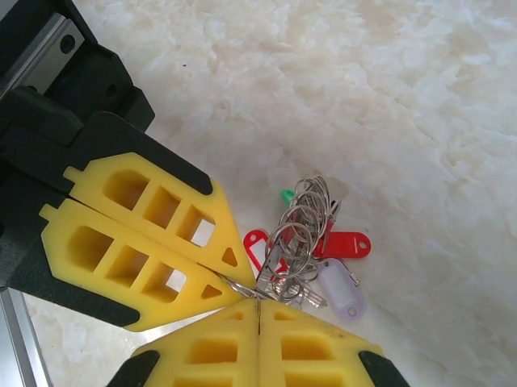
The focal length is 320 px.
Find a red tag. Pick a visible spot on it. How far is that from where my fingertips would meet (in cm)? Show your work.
Where the fingertips would meet: pixel (260, 316), depth ~ 9.3 cm
Red tag: pixel (343, 245), depth ~ 25.2 cm
Ahead = object depth - fingertip depth = 25.2 - 9.3 = 15.9 cm
Right of the fingertips ~ 6.7 cm
Down from the fingertips ~ 0.3 cm
Straight-line distance = sqrt(ahead**2 + right**2 + down**2) = sqrt(15.9**2 + 6.7**2 + 0.3**2) = 17.3 cm
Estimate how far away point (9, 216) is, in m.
0.08
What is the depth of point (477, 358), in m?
0.21
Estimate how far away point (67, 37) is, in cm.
10.2
